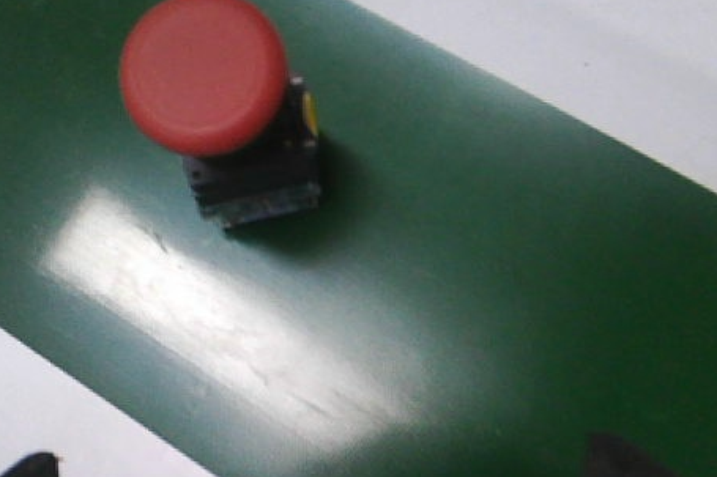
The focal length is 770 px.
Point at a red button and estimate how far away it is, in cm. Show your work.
Location: (202, 62)
Opposite edges: (122, 89), (284, 57)
Size in pixels = √((284 - 122)² + (89 - 57)²) = 165 px
Actual size ≈ 3.6 cm
Depth = focal length · actual size / size in pixels = 770 · 3.6 / 165 = 16.8 cm
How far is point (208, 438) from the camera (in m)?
0.23
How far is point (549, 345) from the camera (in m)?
0.23
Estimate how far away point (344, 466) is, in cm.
22.5
